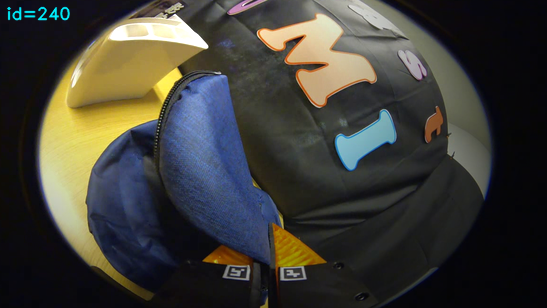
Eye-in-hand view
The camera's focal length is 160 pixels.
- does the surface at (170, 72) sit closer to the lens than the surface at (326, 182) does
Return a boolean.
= True
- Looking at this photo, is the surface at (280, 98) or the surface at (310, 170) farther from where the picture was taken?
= surface at (310, 170)
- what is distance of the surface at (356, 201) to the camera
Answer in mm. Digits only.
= 651
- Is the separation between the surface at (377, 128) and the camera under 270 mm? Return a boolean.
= False
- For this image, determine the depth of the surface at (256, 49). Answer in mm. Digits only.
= 408
